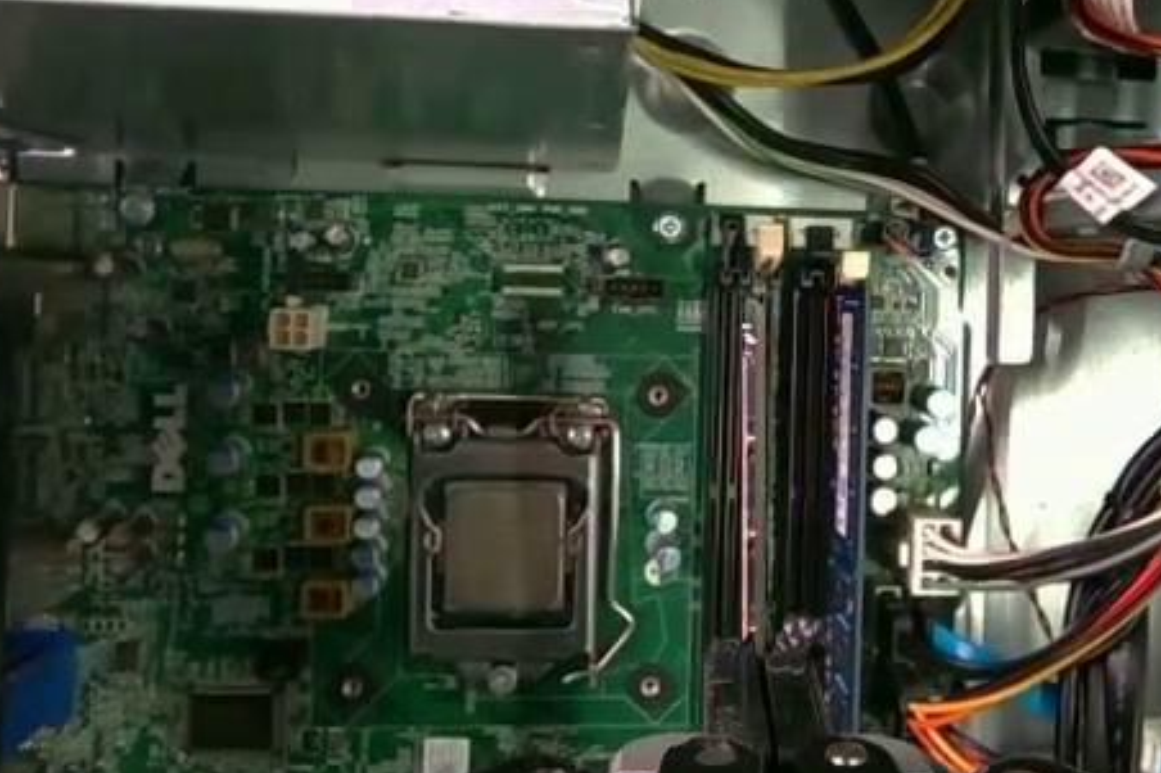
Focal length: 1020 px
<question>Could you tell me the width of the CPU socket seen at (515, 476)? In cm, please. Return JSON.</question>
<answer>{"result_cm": 4.9}</answer>
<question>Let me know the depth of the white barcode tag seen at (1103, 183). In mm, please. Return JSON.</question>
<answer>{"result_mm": 200}</answer>
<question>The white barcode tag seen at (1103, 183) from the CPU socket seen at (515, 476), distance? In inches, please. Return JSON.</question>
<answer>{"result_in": 6.0}</answer>
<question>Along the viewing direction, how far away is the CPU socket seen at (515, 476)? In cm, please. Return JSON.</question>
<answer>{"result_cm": 25.4}</answer>
